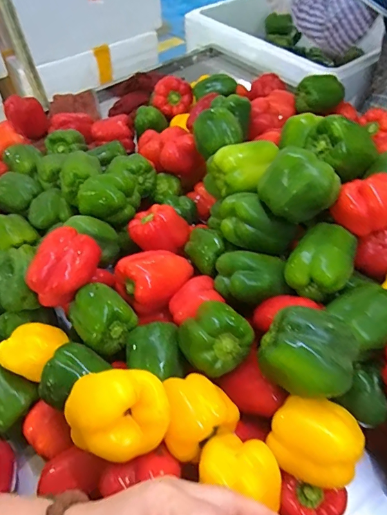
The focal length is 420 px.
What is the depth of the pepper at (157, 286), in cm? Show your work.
Endpoints: (113, 273), (194, 273)
True span ≈ 10.8 cm
Span in the image = 194 − 113 = 81 px
Distance = focal length × true span ÷ span in the image = 420 × 10.8 ÷ 81 = 56.0 cm
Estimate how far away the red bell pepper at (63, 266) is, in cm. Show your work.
Endpoints: (79, 232), (42, 306)
True span ≈ 10.7 cm
Span in the image = √((79 − 42)² + (306 − 232)²) = 83 px
Distance = focal length × true span ÷ span in the image = 420 × 10.7 ÷ 83 = 54.1 cm
